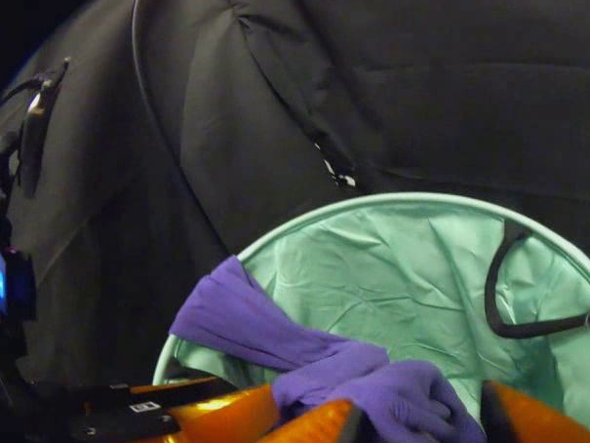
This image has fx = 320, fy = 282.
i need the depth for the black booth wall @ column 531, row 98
Maybe 11.3 in.
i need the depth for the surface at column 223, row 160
Maybe 19.1 in.
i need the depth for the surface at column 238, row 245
Maybe 22.3 in.
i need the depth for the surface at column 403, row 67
Maybe 14.6 in.
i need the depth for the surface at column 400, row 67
Maybe 14.7 in.
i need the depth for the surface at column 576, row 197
Maybe 12.6 in.
